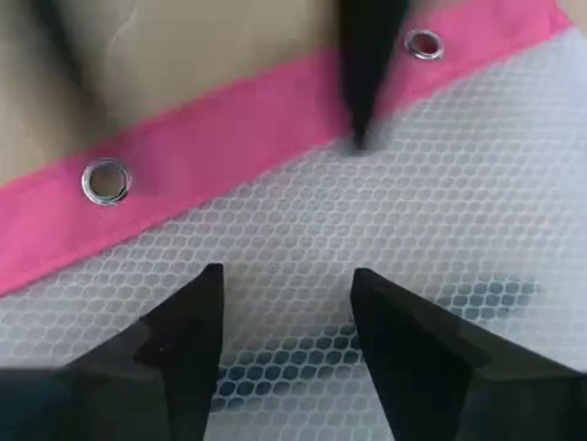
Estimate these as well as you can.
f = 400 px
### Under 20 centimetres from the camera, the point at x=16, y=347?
yes

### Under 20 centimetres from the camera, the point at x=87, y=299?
yes

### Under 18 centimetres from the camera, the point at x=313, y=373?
yes

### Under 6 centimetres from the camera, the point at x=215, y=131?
no

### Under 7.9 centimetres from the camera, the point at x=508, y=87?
no

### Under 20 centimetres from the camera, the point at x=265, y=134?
yes

